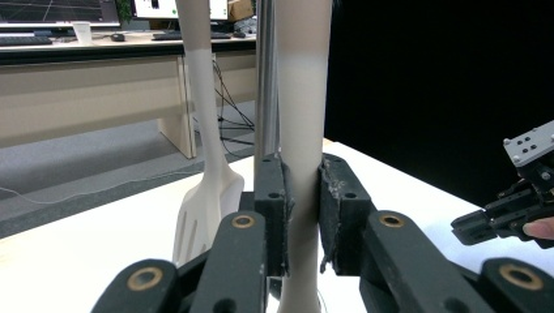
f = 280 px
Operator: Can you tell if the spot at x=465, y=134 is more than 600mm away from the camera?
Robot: yes
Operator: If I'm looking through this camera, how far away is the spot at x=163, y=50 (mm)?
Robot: 1014mm
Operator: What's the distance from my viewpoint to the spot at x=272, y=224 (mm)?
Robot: 78mm
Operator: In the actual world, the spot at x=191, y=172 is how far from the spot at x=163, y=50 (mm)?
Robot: 782mm
